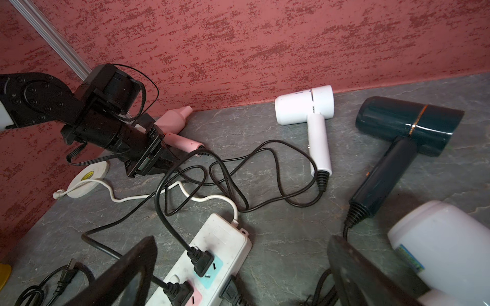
When packing items in order from the camera's right side to its left side, would the gripper be packed before the dark blow dryer @ 419,126? no
With the photo rotated by two full turns, is the white blow dryer @ 307,105 to the left or right of the power strip @ 218,238? right
From the wrist camera's view, if the gripper slides left, is it moving away from or toward the white blow dryer @ 307,105? away from
If you're looking at the dark blow dryer @ 419,126 in the image and want to look at the power strip @ 218,238 next, which way do you shift your gaze, left or right? left
